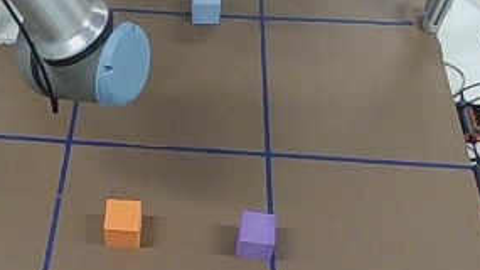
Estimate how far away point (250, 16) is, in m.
1.465
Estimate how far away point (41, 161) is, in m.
1.221
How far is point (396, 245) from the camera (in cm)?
111.8
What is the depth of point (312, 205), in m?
1.164
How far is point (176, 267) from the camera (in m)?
1.092
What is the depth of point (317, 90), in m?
1.331
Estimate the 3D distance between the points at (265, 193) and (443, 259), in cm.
33.2
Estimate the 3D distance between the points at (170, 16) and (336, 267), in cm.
70.1
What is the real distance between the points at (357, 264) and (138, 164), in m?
0.444
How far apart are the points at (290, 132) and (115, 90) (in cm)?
53.4
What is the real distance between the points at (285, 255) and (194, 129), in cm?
32.3
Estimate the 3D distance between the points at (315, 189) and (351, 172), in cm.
8.4
